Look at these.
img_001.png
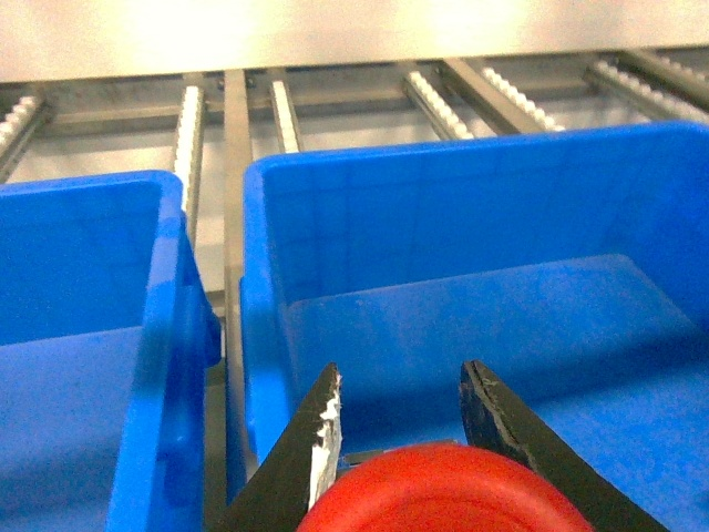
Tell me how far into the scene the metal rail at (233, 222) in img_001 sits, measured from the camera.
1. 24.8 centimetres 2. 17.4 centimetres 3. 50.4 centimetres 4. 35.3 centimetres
3
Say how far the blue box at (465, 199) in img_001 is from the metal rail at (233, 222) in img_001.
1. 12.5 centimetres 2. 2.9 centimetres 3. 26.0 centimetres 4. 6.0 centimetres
3
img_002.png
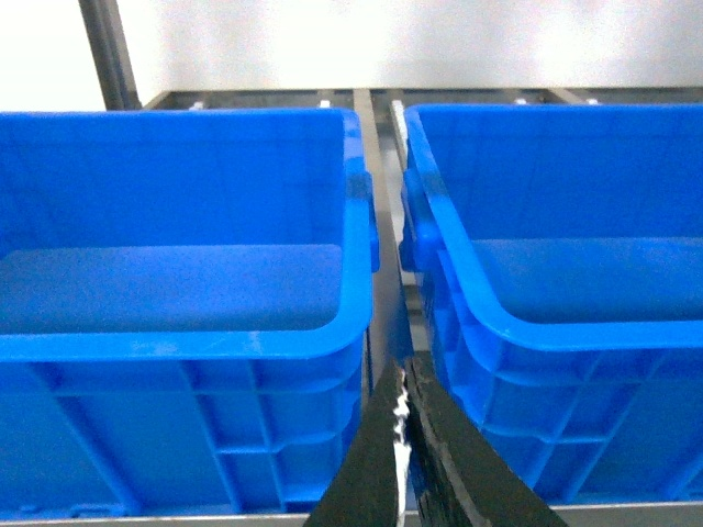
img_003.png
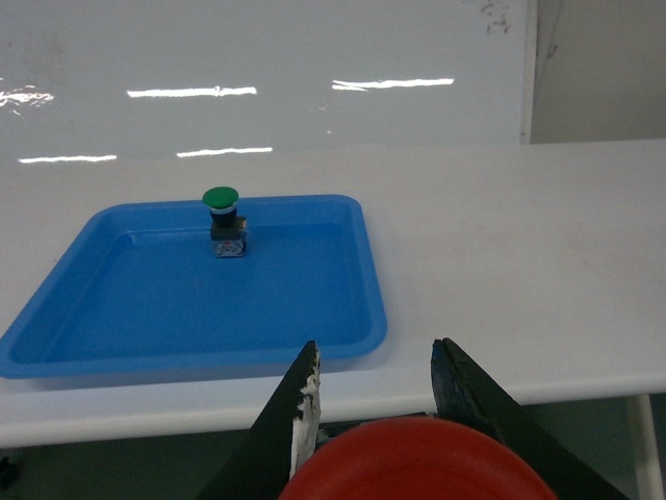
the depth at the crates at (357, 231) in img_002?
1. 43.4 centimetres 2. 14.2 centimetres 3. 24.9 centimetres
3
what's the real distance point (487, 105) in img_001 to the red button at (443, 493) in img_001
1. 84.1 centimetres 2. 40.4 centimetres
1
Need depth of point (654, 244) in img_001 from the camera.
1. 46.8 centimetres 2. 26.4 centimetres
1
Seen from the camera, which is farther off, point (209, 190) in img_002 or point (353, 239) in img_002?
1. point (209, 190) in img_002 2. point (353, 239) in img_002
1
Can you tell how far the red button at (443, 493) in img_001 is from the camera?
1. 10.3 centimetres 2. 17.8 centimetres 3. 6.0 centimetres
3
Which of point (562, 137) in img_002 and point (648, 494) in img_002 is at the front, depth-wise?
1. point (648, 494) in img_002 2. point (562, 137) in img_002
1
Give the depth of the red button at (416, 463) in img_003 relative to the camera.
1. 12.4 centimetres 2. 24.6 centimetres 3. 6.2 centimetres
3
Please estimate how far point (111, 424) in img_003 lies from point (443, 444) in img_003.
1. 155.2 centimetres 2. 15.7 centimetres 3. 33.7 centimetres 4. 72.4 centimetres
3
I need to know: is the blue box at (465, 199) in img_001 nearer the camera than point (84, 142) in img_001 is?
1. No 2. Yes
2
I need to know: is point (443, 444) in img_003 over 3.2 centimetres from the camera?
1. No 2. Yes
2
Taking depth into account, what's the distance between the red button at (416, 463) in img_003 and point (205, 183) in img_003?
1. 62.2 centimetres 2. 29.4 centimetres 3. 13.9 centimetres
1
